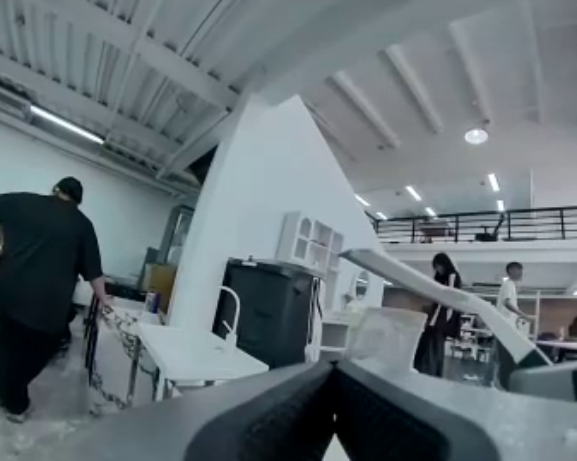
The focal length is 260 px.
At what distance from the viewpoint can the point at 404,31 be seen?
3.647 feet

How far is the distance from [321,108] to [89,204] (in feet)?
19.756

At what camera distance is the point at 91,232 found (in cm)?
138.7

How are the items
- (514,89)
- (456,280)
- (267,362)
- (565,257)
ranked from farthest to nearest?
(514,89)
(565,257)
(456,280)
(267,362)

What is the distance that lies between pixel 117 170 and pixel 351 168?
701.1 cm

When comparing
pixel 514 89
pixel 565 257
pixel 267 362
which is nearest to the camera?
pixel 267 362

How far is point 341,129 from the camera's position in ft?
24.871

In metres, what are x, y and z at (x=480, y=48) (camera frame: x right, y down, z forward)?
(3.747, -3.770, 3.700)

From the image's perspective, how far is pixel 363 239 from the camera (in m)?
4.602

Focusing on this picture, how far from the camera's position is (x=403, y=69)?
493.9cm

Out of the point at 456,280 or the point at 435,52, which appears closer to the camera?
the point at 456,280

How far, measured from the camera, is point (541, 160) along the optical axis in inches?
171.18

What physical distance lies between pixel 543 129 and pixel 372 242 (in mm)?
5418

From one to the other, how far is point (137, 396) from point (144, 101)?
305.3 cm

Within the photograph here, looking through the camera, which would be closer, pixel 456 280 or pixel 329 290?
pixel 456 280

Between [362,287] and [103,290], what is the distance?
374.1 cm

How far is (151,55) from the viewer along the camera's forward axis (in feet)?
6.143

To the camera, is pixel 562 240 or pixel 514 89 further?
pixel 514 89

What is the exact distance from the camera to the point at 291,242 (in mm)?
3094

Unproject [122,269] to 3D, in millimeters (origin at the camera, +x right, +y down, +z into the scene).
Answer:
(-2784, 644, 4015)

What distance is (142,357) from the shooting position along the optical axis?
167.8 centimetres

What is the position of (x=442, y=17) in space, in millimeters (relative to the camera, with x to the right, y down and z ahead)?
(746, -1106, 948)

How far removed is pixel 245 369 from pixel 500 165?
7.310 m
